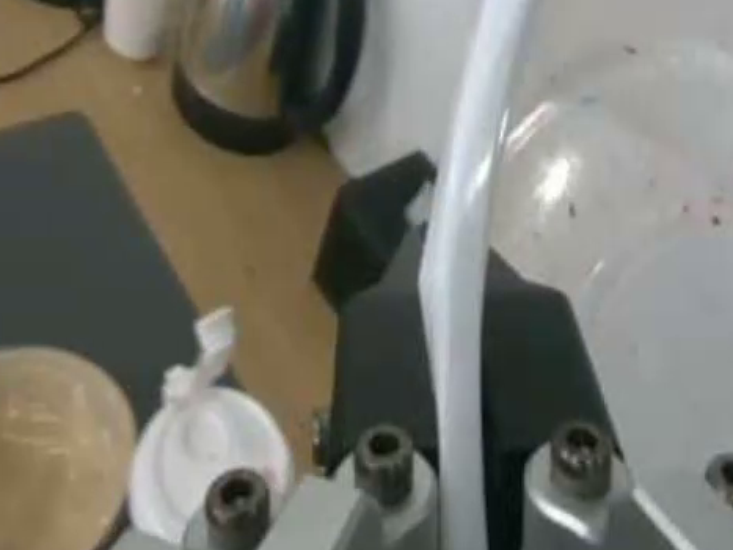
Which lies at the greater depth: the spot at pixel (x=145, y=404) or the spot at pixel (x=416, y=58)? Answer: The spot at pixel (x=416, y=58).
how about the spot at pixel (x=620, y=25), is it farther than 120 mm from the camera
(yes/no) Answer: Yes.
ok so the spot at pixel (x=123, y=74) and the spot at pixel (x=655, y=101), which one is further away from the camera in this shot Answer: The spot at pixel (x=123, y=74).
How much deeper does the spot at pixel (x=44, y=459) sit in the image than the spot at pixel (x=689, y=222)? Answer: About 374 mm.
